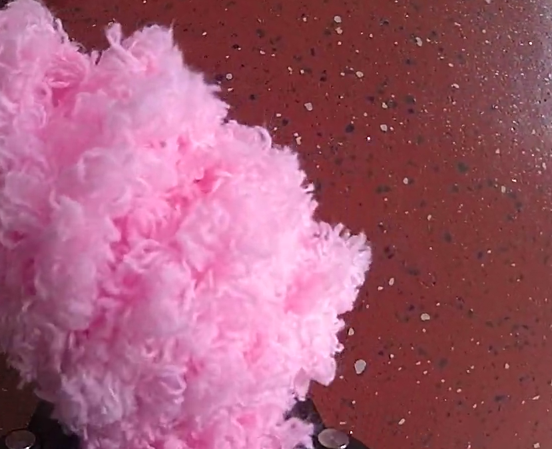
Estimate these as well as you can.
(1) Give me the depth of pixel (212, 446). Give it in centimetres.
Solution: 7.2 cm
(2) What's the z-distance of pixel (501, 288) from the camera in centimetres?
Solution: 13.5 cm
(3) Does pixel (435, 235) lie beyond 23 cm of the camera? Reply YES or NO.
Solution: NO
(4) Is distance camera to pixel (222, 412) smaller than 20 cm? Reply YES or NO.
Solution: YES
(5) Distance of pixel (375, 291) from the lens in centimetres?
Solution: 13.1 cm
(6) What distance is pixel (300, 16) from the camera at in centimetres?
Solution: 12.7 cm
